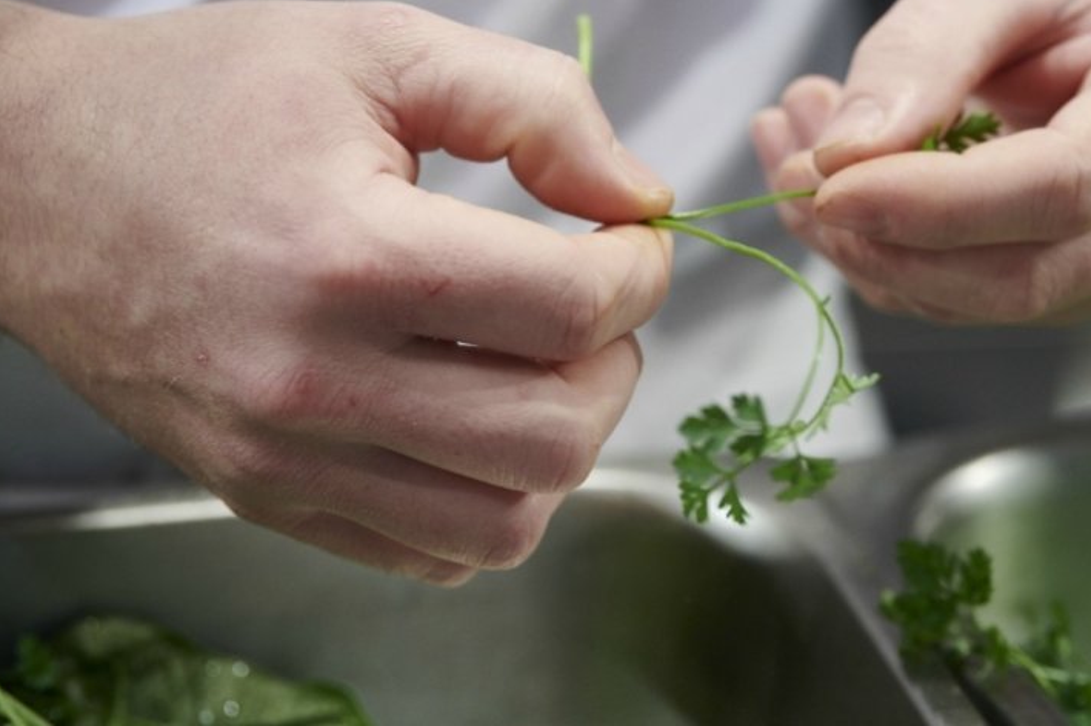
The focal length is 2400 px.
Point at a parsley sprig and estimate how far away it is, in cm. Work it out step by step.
Pixel: (745, 414)
Edges: (740, 522), (807, 188)
Size in pixels = √((807 - 740)² + (522 - 188)²) = 341 px
Real size ≈ 7.8 cm
Distance from the camera = focal length × real size / size in pixels = 2400 × 7.8 / 341 = 54.9 cm
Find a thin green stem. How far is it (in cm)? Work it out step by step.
Pixel: (776, 265)
Edges: (697, 213), (845, 366)
Size in pixels = √((845 - 697)² + (366 - 213)²) = 213 px
Real size ≈ 4.6 cm
Distance from the camera = focal length × real size / size in pixels = 2400 × 4.6 / 213 = 51.8 cm
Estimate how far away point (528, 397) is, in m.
0.49
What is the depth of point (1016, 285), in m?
0.59
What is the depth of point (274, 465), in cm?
49.1
